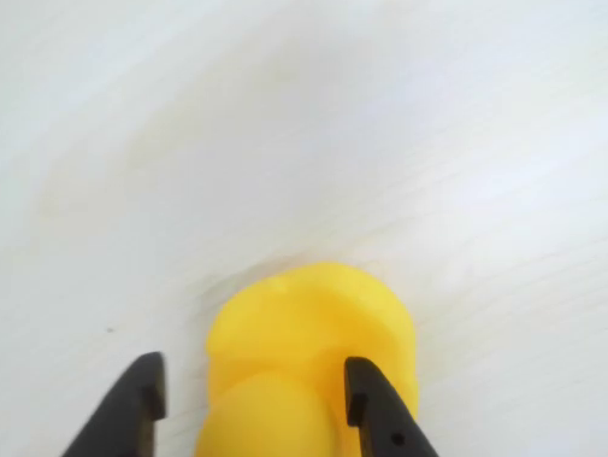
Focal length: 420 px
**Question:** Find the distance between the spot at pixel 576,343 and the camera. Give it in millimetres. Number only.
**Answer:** 129

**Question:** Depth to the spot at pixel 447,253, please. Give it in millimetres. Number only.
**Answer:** 138

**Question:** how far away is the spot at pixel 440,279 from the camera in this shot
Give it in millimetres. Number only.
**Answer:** 136

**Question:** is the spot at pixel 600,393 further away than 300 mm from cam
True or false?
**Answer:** False.

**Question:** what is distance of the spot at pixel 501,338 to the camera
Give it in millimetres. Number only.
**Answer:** 131

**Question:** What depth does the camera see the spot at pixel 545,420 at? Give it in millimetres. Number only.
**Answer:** 126

